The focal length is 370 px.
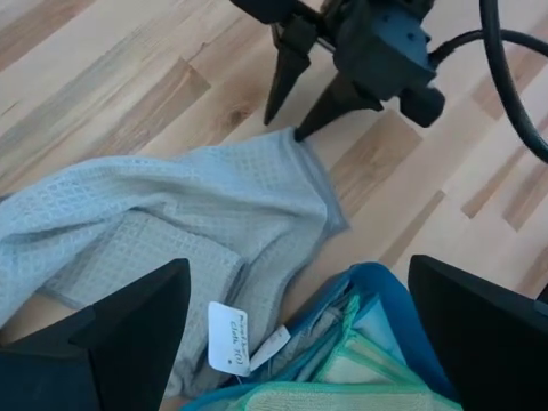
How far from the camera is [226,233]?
0.308m

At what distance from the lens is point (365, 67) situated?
22.4 cm

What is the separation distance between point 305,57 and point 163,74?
0.139 metres

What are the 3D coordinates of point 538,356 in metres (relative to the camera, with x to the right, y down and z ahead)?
(0.045, 0.026, 0.063)

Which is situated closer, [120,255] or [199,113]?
[120,255]

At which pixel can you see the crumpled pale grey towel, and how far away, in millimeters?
(147,230), 295 millimeters

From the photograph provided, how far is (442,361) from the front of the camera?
0.091m

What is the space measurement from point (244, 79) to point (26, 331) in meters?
0.283

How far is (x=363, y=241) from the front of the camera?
341mm

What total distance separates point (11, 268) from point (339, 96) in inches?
10.61

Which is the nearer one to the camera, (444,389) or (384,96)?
(384,96)

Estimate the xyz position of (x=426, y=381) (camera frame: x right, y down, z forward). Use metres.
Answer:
(0.118, 0.136, 0.285)

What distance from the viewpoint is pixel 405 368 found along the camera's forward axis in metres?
0.286

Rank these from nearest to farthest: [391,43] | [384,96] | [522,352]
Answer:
[522,352] < [391,43] < [384,96]

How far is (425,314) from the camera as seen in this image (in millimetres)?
98

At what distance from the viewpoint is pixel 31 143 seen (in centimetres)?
30.7

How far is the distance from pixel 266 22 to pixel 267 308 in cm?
20.9

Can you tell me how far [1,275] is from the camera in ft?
0.778

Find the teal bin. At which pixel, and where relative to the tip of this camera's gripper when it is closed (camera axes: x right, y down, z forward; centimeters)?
[375,287], offset (7.1, 4.3, 17.9)
